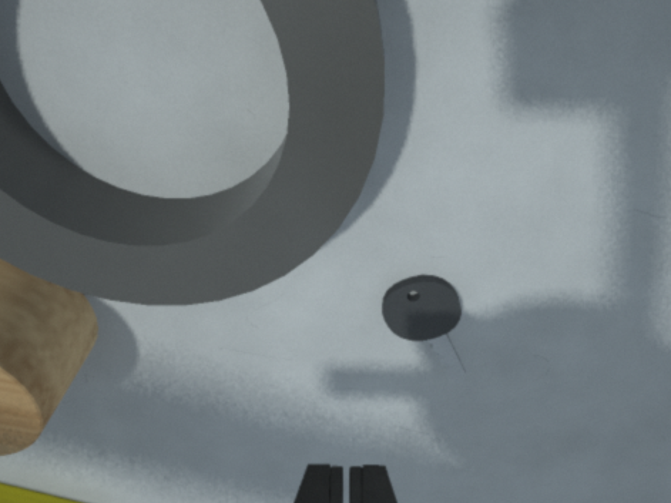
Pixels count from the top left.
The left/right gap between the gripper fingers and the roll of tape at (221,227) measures three centimetres to the left.
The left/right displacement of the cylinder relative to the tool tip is nine centimetres to the left.
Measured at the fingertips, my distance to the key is seven centimetres.
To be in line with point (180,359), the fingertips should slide six centimetres to the left.
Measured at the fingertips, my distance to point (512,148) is nine centimetres.
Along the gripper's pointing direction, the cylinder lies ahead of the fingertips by four centimetres.
